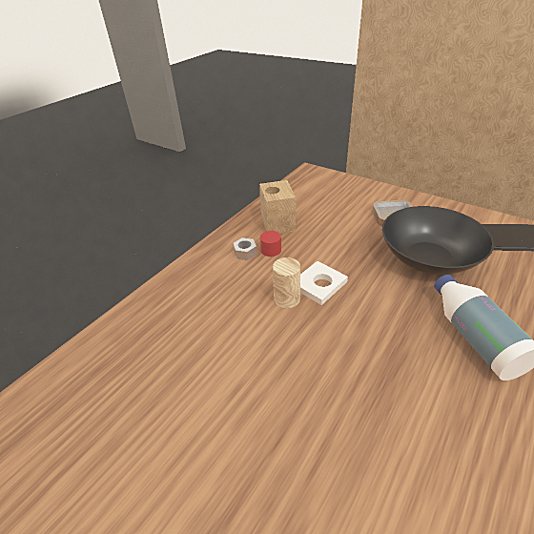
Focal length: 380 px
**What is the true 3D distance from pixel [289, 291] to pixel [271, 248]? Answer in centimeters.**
13.5

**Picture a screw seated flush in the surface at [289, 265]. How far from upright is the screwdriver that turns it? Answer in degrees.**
0

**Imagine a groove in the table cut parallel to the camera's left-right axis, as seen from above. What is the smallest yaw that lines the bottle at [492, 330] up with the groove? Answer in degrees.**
74

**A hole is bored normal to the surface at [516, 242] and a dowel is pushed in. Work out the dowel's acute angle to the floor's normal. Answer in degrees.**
1

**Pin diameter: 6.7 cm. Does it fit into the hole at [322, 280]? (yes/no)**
no

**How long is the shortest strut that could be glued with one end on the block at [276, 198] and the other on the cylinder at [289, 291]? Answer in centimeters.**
15.7

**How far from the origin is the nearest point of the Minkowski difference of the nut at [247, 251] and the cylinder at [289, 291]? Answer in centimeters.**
10.1

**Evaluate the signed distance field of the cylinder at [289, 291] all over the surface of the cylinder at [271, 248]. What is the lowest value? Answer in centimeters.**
9.1

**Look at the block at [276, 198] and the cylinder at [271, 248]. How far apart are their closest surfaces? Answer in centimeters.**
2.7

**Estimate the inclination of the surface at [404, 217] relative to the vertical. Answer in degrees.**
31

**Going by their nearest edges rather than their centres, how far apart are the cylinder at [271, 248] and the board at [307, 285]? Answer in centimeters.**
7.4

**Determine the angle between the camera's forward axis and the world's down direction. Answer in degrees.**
49

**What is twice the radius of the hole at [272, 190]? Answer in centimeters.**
2.8

